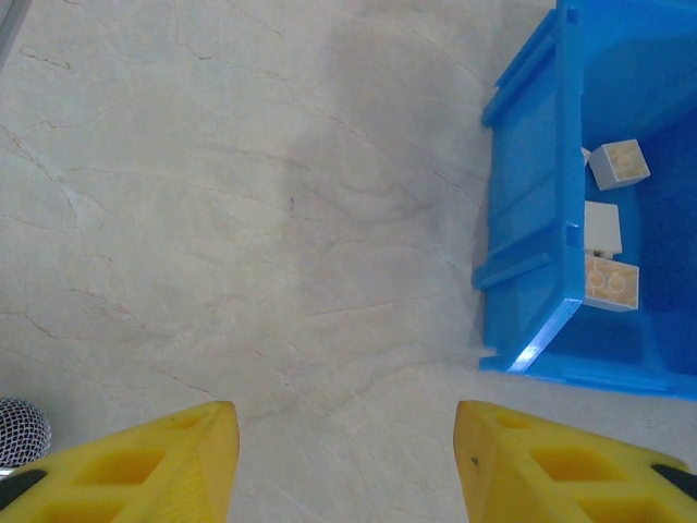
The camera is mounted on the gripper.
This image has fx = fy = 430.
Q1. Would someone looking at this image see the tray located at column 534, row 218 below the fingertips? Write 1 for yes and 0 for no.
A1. 0.

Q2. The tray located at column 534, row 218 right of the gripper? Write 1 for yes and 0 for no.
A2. 1

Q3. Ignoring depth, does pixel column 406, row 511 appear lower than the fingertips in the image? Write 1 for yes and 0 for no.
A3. 1.

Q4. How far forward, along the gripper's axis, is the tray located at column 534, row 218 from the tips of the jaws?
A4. 6.6 in.

